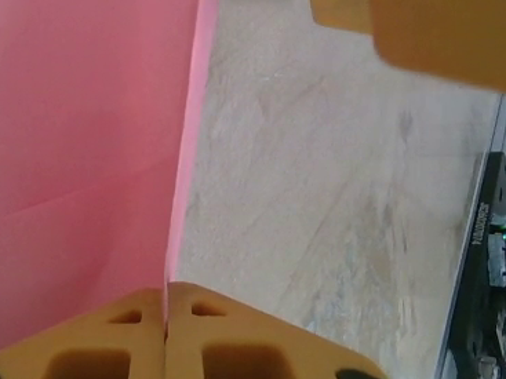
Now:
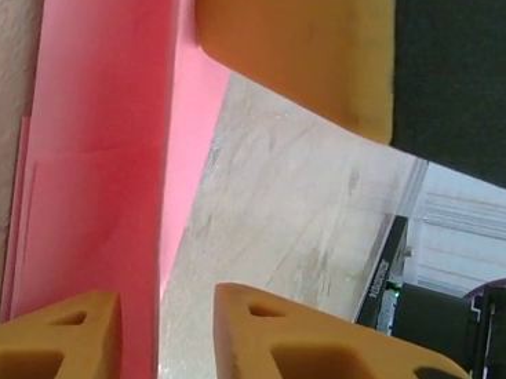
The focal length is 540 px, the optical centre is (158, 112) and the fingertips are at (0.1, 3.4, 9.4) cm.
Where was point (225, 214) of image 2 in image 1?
[218, 188]
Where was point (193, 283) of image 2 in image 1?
[193, 263]
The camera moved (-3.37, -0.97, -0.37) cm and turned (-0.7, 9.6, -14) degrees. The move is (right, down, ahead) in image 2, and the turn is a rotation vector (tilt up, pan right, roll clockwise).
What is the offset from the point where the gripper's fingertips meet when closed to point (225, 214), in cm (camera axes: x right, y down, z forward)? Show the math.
In image 1: (218, 188)
Lens distortion: small
Without the rotation = (218, 188) rotated by (0.7, -9.6, 14) degrees = (109, 182)
Parallax in x = 109 - 225 = -116 px
Pixels from centre = 109 - 158 = -49 px
Depth = (focal length * move right - pixels from centre * move ahead) / parallax = (540 * (-3.37) - (-49) * (-0.37)) / (-116) = (-1819.8 - 18.13) / (-116) = -1837.93 / (-116) = 15.8 cm
Right of the camera = (x - centre x) * depth / focal length = (225 - 158) * 15.8 / 540 = 2.0 cm
Down from the camera = (y - centre y) * depth / focal length = (214 - 112) * 15.8 / 540 = 3.0 cm
Offset = (right, down, depth) - fingertips = (2.0, 3.0, 15.8) - (0.1, 3.4, 9.4) = (1.9, -0.4, 6.4) cm
If I closed now, would that point be between the fingertips? no
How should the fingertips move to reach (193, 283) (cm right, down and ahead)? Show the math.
In image 1: (193, 263)
Lens distortion: small
Without the rotation = (193, 263) rotated by (0.7, -9.6, 14) degrees = (66, 250)
Parallax in x = 66 - 193 = -127 px
Pixels from centre = 66 - 158 = -92 px
Depth = (focal length * move right - pixels from centre * move ahead) / parallax = (540 * (-3.37) - (-92) * (-0.37)) / (-127) = (-1819.8 - 34.04) / (-127) = -1853.84 / (-127) = 14.6 cm
Right of the camera = (x - centre x) * depth / focal length = (193 - 158) * 14.6 / 540 = 0.9 cm
Down from the camera = (y - centre y) * depth / focal length = (283 - 112) * 14.6 / 540 = 4.6 cm
Offset = (right, down, depth) - fingertips = (0.9, 4.6, 14.6) - (0.1, 3.4, 9.4) = (0.8, 1.2, 5.2) cm
If I closed now, would that point be between the fingertips? no
